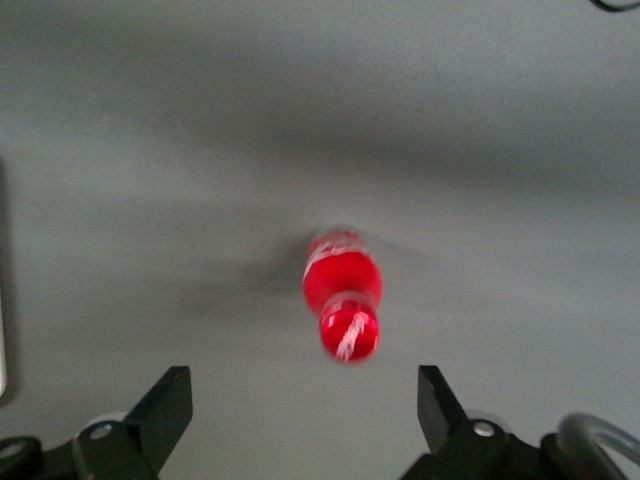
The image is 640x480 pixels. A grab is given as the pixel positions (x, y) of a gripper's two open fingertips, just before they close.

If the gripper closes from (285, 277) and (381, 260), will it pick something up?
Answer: No

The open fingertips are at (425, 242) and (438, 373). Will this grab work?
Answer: No

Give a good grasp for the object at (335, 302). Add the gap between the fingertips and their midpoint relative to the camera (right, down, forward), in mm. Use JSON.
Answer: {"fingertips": [[296, 310], [390, 293]], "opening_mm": 50, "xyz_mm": [10, 32, 201]}

